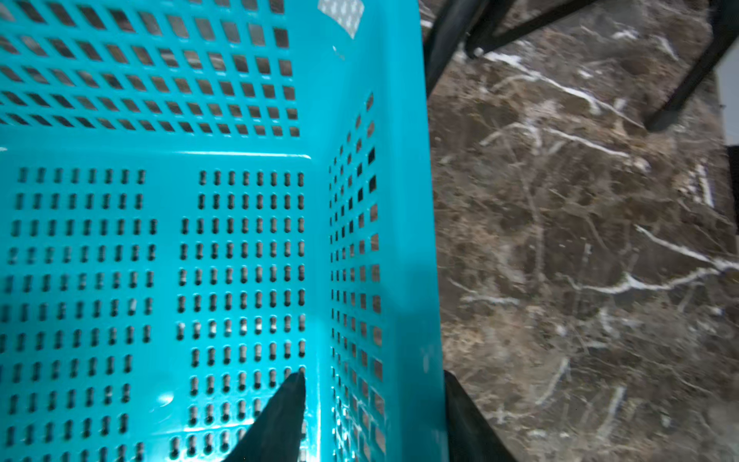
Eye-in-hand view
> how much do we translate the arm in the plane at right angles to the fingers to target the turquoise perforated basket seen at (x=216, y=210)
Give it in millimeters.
left by 99 mm, then up by 27 mm
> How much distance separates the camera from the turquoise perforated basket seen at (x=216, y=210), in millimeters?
about 169 mm
